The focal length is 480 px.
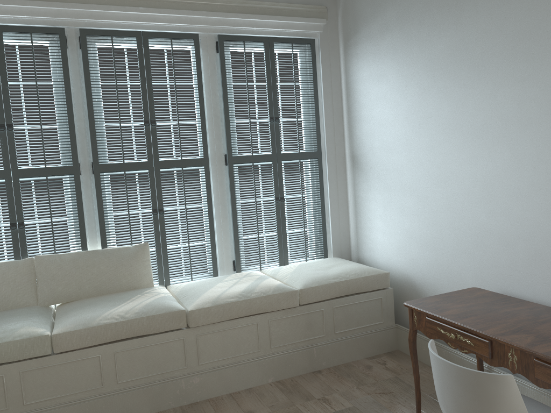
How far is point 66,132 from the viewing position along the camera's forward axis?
345 centimetres

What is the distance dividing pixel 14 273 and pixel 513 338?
3008mm

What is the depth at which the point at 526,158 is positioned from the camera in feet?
8.49

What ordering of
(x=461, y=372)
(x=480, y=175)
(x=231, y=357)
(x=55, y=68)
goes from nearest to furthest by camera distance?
1. (x=461, y=372)
2. (x=480, y=175)
3. (x=231, y=357)
4. (x=55, y=68)

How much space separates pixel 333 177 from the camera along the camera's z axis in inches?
168

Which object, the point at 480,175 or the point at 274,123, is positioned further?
the point at 274,123

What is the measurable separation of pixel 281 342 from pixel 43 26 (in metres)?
2.76

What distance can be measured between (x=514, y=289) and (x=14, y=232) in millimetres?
3228

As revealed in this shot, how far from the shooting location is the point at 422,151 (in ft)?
11.0

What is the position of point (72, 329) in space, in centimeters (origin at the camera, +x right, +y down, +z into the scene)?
(-118, 71, 277)

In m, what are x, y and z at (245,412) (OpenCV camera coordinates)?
(-0.18, 1.25, 2.90)

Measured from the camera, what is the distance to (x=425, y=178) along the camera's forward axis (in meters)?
3.34

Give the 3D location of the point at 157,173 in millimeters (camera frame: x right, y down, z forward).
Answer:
(-897, -248, 3641)

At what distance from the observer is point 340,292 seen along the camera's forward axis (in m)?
3.46

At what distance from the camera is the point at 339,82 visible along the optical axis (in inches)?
167

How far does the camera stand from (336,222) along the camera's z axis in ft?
14.1

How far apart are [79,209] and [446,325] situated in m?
2.56

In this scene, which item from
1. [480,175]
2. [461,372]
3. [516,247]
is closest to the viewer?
[461,372]

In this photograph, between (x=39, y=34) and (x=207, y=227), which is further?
(x=207, y=227)

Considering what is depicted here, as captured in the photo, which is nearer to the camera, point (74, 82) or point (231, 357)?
point (231, 357)

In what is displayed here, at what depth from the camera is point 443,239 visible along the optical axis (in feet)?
10.6

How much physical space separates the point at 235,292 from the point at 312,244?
1176 mm

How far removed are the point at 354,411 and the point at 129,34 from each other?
2995 millimetres
